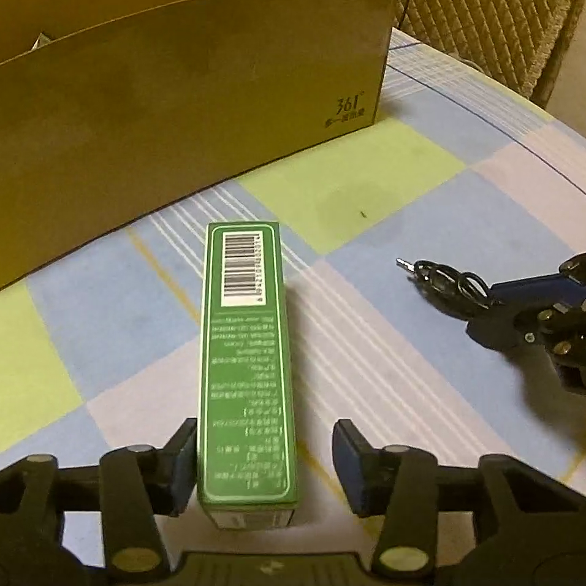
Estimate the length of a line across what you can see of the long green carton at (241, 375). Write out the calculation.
Actual span ≈ 2.8 cm
Edge pixels: (200, 375), (291, 375)
Apparent span = 291 - 200 = 91 px
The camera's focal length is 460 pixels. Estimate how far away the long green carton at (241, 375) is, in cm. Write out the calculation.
Depth = focal length * actual span / apparent span = 460 * 2.8 / 91 = 14.2 cm
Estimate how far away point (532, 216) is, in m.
0.272
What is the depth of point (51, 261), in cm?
25.0
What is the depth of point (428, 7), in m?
0.734
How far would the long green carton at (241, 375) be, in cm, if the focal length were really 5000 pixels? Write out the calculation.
Depth = focal length * actual span / apparent span = 5000 * 2.8 / 91 = 153.8 cm
